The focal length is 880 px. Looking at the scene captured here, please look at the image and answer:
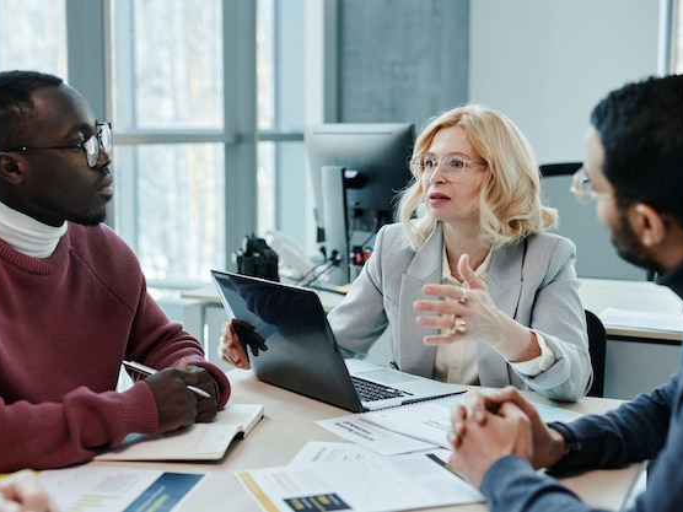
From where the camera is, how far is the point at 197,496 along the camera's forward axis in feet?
4.08

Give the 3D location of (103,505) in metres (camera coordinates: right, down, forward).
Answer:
(-0.32, 0.34, 1.20)

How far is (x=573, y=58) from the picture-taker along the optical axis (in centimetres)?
471

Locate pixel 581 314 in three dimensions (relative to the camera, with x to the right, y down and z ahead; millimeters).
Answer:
(517, 127, 1904)

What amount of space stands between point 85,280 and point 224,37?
247 cm

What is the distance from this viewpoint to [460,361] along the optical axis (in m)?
1.98

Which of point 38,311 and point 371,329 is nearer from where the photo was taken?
point 38,311

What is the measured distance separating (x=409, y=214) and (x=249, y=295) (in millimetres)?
586

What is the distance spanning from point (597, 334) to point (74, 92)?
1.30 meters

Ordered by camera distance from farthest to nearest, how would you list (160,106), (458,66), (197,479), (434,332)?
(458,66) > (160,106) > (434,332) > (197,479)

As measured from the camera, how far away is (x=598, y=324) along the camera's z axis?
211 centimetres

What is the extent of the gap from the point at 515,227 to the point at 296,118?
293cm

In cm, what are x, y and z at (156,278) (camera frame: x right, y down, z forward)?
(-87, 10, 415)

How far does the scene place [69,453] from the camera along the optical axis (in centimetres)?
132

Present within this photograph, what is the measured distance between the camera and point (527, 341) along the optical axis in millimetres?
1684

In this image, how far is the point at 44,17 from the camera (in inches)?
125

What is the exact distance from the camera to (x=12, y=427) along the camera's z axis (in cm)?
130

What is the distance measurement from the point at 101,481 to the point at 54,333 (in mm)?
379

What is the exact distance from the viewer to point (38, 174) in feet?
5.03

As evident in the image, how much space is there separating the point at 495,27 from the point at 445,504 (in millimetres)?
3990

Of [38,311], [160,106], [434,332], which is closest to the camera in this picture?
[38,311]

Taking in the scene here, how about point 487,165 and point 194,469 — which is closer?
point 194,469
